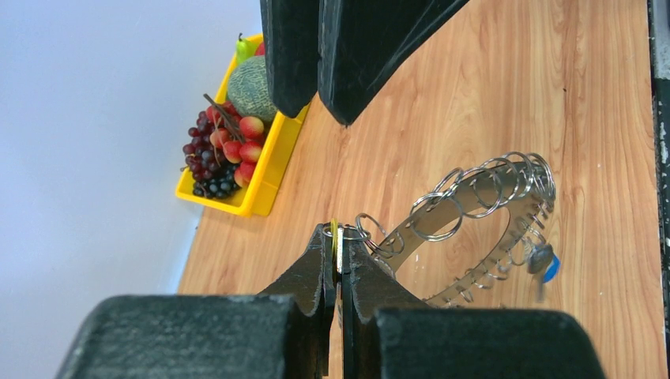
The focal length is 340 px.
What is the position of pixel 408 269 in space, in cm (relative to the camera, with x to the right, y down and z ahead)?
(7.8, 9.0, 39.8)

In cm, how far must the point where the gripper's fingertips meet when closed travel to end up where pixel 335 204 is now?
35.2

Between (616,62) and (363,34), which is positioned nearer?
(363,34)

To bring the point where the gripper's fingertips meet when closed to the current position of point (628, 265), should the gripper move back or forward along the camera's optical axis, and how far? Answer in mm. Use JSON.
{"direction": "forward", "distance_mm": 133}

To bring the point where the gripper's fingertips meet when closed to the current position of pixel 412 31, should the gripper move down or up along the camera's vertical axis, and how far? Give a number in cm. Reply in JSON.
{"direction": "up", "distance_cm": 6.9}

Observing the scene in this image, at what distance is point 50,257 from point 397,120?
1.935 ft

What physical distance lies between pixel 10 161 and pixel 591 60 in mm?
786

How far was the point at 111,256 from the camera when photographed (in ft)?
1.996

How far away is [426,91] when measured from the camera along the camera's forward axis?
18.69 inches

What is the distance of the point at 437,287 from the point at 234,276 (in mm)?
358

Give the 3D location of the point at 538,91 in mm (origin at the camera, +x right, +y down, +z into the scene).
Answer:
(222, -113, 380)

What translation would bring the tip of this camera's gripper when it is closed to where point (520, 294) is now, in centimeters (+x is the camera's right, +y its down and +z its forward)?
(17.1, 7.9, 17.1)

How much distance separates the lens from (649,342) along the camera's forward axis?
10.26 inches

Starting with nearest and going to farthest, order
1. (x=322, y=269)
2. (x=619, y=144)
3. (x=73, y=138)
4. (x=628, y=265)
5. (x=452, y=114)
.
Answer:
(x=322, y=269)
(x=628, y=265)
(x=619, y=144)
(x=452, y=114)
(x=73, y=138)

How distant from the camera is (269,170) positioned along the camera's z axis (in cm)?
56.2

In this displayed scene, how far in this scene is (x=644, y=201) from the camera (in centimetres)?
29.1

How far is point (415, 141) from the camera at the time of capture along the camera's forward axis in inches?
17.95

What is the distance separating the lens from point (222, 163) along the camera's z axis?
0.634 meters

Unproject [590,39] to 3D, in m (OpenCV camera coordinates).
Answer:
(0.271, -0.167, 0.366)

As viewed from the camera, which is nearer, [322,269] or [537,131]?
[322,269]

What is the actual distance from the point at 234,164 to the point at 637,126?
572 mm

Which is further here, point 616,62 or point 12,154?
point 12,154

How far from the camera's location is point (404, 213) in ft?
1.403

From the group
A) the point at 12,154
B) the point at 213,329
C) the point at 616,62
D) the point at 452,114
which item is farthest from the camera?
the point at 12,154

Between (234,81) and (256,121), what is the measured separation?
77mm

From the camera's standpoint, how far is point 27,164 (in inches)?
20.63

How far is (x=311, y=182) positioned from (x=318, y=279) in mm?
464
